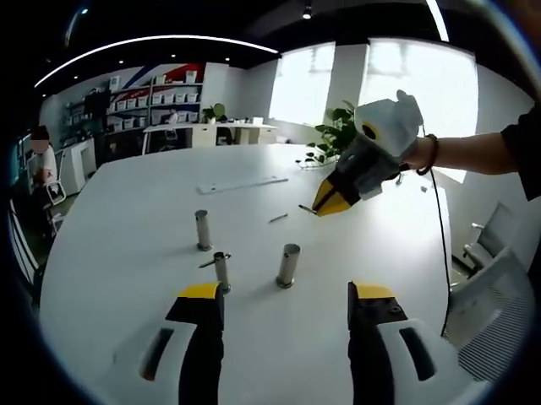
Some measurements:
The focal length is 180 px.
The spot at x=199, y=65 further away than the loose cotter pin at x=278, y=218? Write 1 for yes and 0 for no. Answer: 1
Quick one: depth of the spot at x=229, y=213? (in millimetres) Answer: 369 mm
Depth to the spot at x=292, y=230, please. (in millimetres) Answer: 350 mm
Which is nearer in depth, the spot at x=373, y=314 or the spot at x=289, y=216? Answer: The spot at x=373, y=314
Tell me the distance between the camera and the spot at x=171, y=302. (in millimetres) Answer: 167 mm
